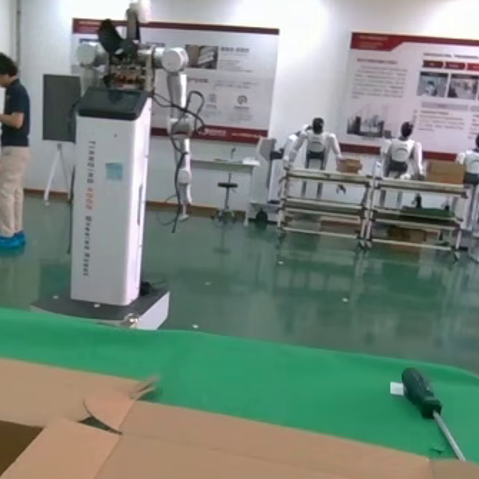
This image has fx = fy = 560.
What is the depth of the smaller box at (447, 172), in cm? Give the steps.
Real span: about 35.9 cm
Endpoints: (428, 170), (464, 174)
Apparent span = sqrt((464 - 428)^2 + (174 - 170)^2) = 36 px
Distance from the camera = focal length * real span / apparent span = 560 * 35.9 / 36 = 558.4 cm
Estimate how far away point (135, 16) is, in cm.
252.2
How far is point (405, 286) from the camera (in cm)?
467.2
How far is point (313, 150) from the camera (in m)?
6.452
